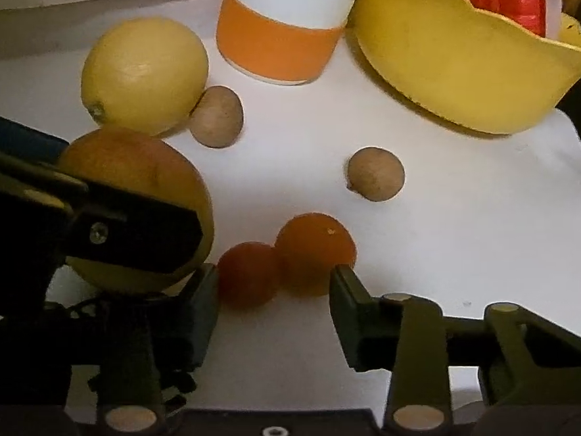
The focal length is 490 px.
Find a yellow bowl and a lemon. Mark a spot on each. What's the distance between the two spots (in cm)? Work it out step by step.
Yellow bowl: at (458, 60), depth ≈ 28.2 cm
Lemon: at (144, 77), depth ≈ 19.9 cm
Gap across the image ≈ 16.9 cm
Depth gap = 28.2 - 19.9 = 8.3 cm
Total distance = √(gap across the image² + depth gap²) = √(16.9² + 8.3²) = 18.8 cm
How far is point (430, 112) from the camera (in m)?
0.328
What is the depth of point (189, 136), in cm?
24.4
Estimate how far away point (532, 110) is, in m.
0.304
